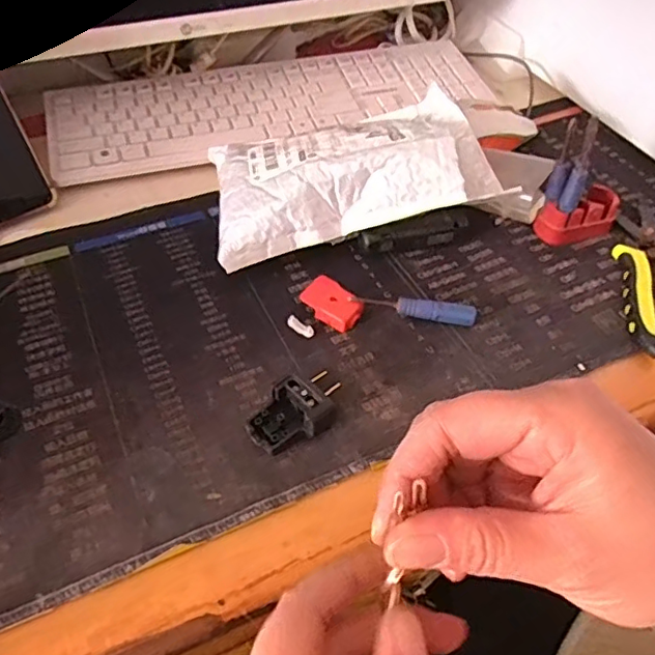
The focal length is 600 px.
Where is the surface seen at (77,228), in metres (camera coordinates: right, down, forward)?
(-0.203, -0.080, 0.486)

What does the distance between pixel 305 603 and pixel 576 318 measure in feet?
1.021

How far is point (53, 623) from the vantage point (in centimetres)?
28.9

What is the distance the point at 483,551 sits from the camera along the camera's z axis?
0.186 metres

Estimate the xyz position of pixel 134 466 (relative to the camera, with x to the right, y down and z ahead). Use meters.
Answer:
(-0.111, 0.080, 0.344)

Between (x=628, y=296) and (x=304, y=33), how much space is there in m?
0.468

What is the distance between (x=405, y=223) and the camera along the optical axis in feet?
1.485

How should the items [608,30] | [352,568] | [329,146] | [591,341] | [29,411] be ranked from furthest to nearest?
[608,30], [329,146], [591,341], [29,411], [352,568]

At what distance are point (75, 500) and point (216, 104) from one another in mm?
392

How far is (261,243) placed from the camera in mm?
437

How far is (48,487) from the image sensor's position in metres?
0.336

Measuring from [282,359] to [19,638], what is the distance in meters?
0.205

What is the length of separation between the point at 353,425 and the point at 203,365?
10.7 cm

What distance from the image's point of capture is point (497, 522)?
0.189m

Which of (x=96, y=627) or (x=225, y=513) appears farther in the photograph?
(x=225, y=513)

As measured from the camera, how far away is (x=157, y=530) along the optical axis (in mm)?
320

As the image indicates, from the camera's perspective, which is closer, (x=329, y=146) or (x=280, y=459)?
(x=280, y=459)

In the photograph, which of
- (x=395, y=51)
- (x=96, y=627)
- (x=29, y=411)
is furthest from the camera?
(x=395, y=51)

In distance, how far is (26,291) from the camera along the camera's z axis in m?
0.440

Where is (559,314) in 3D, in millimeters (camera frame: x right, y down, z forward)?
(165, -9, 427)

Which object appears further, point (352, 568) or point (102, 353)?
point (102, 353)

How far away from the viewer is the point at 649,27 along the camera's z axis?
535 millimetres

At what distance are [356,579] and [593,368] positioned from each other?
257mm
